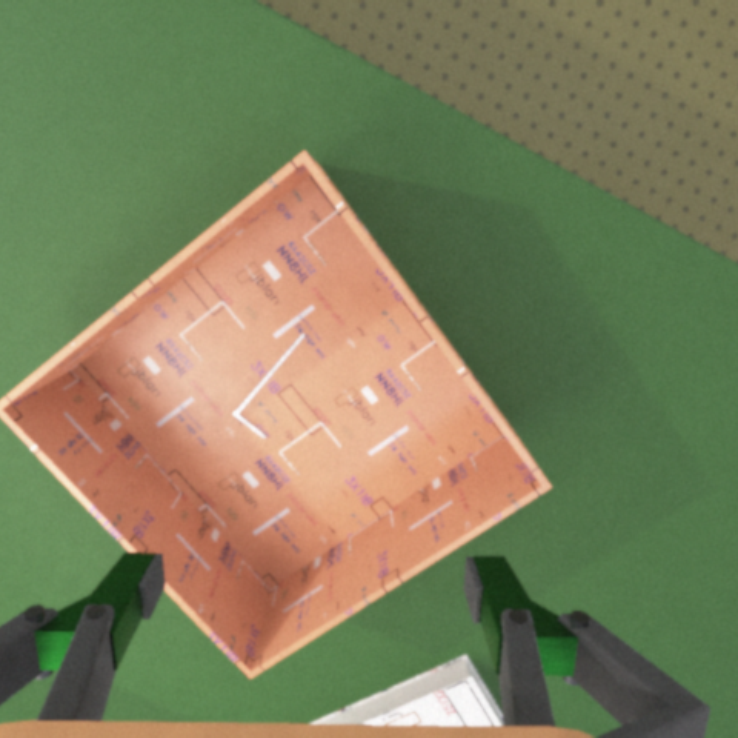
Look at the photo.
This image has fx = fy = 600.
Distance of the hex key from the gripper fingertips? 21.6 cm
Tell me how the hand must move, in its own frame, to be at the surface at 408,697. right: 5.3 cm, down: 24.4 cm, forward: 19.8 cm
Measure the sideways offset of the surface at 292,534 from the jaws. left: 2.9 cm
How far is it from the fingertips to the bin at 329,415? 21.5 cm
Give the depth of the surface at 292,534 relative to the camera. 41.2 cm
